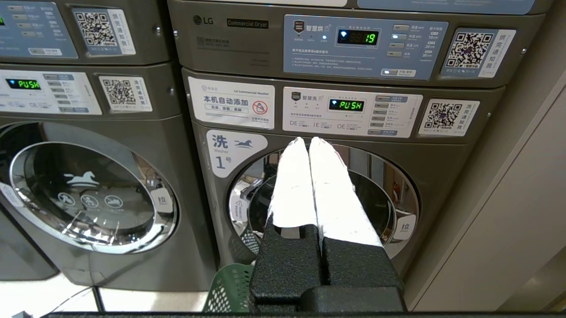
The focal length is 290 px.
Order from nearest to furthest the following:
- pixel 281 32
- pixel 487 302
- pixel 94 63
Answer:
pixel 281 32, pixel 94 63, pixel 487 302

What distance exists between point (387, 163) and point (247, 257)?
1.903 feet

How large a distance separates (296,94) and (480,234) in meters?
0.675

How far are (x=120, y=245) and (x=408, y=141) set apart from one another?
0.968 meters

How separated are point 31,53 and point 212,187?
19.17 inches

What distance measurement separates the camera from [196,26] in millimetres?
528

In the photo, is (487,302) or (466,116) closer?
(466,116)

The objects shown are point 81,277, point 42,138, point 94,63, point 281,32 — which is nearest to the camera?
point 281,32

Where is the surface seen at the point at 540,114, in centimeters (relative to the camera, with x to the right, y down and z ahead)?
(52.5, -9.1, 58.4)

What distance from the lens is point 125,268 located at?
43.68 inches

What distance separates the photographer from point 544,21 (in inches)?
20.78

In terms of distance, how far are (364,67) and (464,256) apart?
710 mm

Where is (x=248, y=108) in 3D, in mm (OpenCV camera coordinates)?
(-77, -109, 621)

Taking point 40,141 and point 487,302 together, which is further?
point 487,302

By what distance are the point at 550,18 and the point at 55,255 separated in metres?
1.588

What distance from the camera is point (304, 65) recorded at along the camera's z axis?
54.5 centimetres

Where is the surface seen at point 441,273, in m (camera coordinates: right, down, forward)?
(0.526, 0.383, 0.956)

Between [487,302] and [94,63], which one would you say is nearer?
[94,63]

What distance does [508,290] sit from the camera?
3.077 ft

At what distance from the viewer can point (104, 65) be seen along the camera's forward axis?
1.980 ft

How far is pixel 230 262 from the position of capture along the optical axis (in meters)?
1.045

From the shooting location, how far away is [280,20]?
50.0cm

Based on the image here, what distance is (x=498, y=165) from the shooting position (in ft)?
2.229
